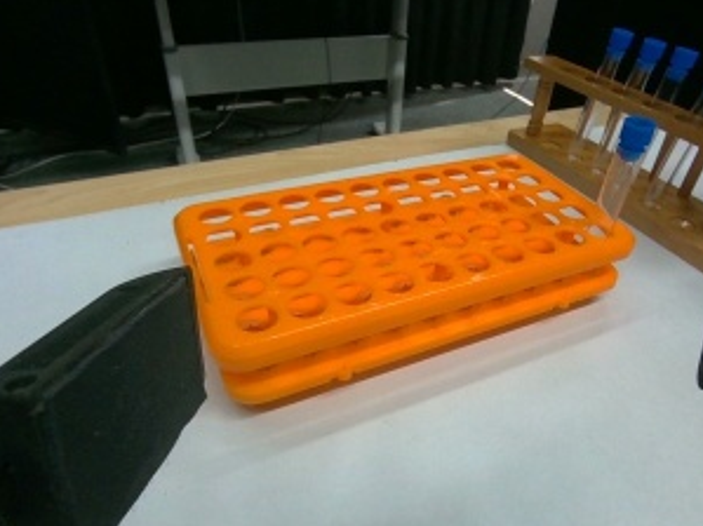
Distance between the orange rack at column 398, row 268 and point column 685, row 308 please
198 millimetres
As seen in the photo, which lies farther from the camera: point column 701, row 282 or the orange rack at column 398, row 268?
point column 701, row 282
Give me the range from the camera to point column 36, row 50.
1537 millimetres
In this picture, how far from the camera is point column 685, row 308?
307 millimetres
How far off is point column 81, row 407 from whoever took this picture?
64 millimetres
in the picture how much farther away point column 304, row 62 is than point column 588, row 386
1485 millimetres
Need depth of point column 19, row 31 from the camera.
1526 millimetres
